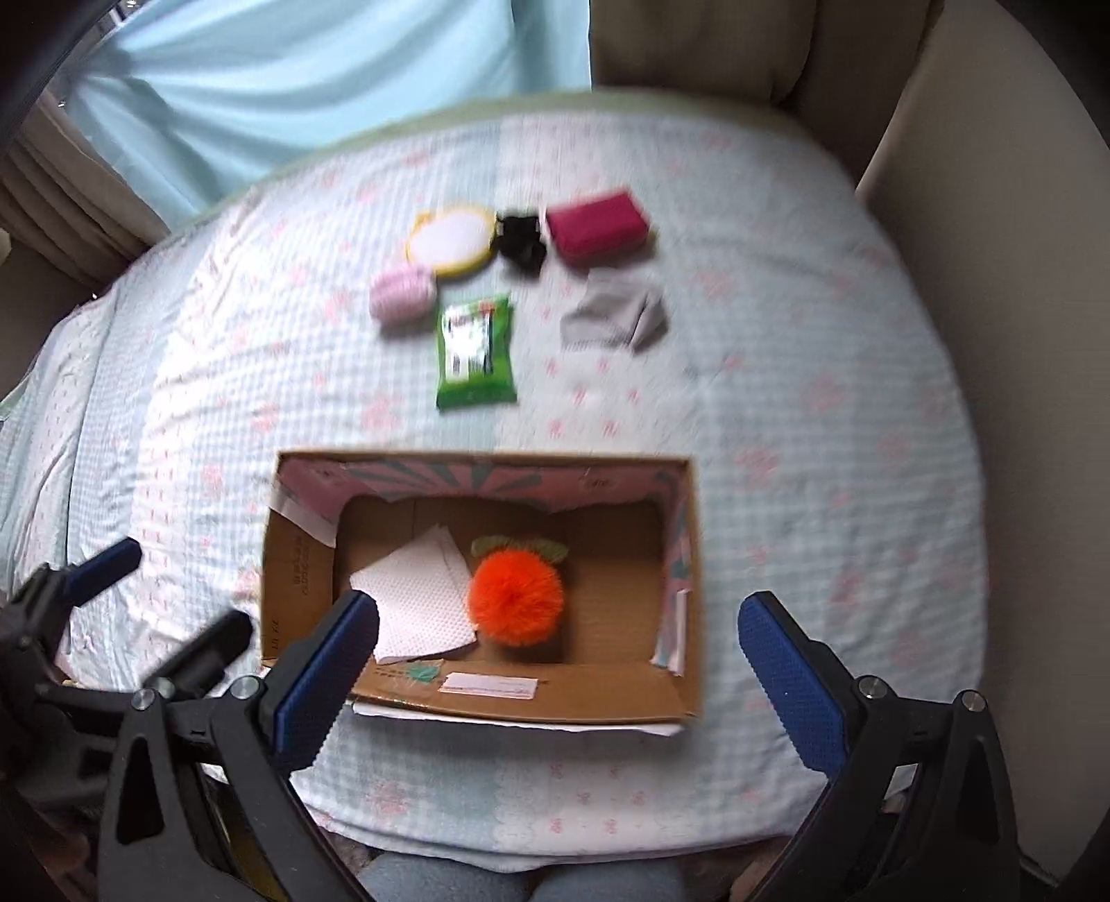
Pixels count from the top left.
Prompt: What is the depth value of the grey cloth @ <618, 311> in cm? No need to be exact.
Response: 38 centimeters.

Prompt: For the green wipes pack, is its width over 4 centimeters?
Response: Yes.

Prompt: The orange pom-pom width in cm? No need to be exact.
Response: 7 centimeters.

